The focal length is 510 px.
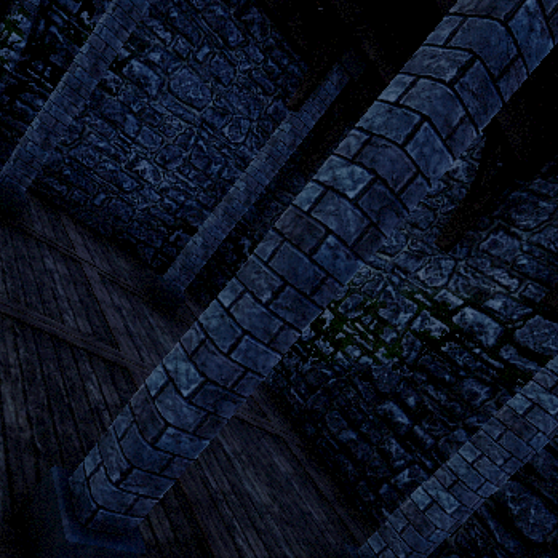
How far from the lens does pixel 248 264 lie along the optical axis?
8.65 ft

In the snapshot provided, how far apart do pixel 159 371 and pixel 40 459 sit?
144cm

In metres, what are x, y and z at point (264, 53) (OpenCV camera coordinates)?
(-0.40, -4.61, 11.27)

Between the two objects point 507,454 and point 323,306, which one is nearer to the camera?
point 323,306

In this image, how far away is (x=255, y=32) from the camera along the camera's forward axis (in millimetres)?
10985

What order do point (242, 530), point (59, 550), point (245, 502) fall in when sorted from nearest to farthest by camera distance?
point (59, 550) → point (242, 530) → point (245, 502)

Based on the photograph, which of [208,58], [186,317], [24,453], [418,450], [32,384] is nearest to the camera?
[24,453]

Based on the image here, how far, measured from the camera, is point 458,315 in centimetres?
846

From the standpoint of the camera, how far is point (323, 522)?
608 cm

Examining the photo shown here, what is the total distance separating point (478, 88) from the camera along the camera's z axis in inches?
96.8

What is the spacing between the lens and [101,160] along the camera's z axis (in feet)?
34.2

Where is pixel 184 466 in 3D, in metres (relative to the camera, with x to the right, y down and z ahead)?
(-0.52, 1.02, 2.65)

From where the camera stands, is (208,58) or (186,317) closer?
(186,317)

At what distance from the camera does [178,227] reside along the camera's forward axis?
12.0 meters

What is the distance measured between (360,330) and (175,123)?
5.71 m

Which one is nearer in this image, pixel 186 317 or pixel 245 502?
pixel 245 502

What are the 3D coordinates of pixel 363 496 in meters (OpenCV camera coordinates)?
(1.21, 3.20, 7.40)

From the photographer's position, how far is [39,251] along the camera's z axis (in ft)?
23.3

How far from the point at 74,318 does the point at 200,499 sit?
2.80 meters

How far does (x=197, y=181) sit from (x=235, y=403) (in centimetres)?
966

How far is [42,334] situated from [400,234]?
22.8 ft

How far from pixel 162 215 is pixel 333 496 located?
7283mm

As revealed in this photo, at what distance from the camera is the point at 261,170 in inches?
362
